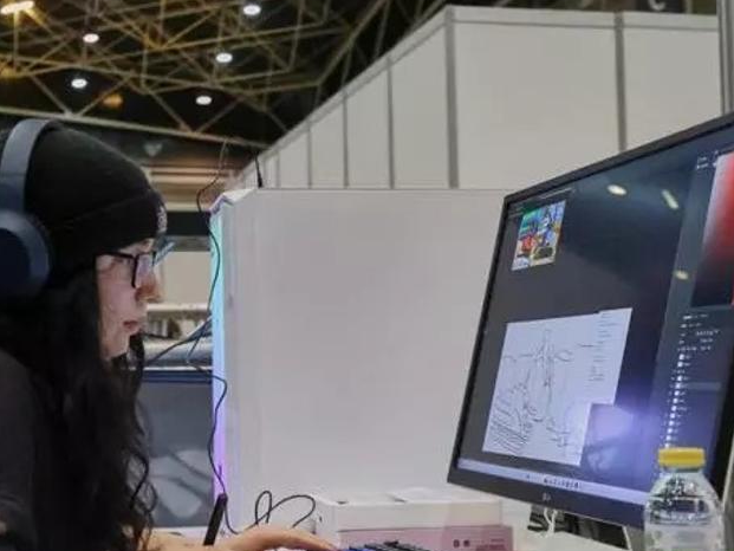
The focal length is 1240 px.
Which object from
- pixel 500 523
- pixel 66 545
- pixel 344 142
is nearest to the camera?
pixel 66 545

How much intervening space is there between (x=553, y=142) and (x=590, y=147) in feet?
0.28

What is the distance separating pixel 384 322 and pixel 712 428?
0.84 m

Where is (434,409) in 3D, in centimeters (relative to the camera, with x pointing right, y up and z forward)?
(10, -20, 185)

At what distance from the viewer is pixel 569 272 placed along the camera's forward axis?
1.40 m

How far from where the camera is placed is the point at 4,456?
1037mm

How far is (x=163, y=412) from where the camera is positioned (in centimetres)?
307

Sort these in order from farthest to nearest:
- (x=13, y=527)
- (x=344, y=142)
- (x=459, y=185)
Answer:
(x=344, y=142) → (x=459, y=185) → (x=13, y=527)

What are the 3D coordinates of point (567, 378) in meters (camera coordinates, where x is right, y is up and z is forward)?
(0.21, -0.11, 1.33)

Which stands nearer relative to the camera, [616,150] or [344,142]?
[616,150]

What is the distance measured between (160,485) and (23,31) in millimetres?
8070

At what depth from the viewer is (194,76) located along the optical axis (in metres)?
11.8

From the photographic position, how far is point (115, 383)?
1.25 m

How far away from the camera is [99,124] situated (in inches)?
492

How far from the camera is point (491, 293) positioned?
159cm

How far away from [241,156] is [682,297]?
3.95 metres

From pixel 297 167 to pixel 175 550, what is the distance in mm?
3338

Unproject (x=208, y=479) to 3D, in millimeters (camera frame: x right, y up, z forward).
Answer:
(-400, -516, 3100)

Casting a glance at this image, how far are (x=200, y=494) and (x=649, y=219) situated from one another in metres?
2.04

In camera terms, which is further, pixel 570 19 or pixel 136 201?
pixel 570 19

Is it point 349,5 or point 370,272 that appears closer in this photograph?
point 370,272

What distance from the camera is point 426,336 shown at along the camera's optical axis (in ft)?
6.08

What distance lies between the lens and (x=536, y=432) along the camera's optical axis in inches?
54.3
